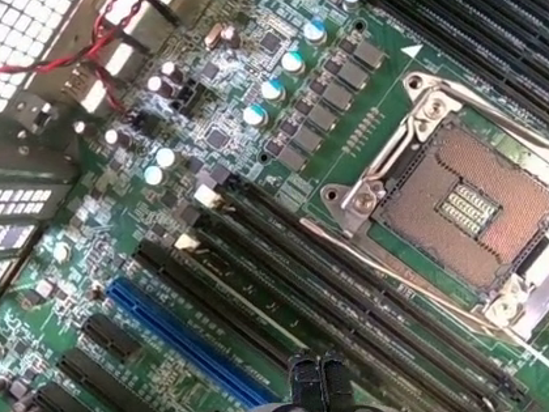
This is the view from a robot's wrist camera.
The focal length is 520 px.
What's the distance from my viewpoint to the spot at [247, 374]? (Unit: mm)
220 millimetres

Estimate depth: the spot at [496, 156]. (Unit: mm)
201 millimetres

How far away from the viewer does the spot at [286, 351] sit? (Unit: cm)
21.2 centimetres

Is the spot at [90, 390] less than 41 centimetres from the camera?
yes

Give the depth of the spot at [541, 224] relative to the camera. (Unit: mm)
199 millimetres

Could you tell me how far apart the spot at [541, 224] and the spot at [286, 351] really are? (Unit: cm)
11.4 centimetres

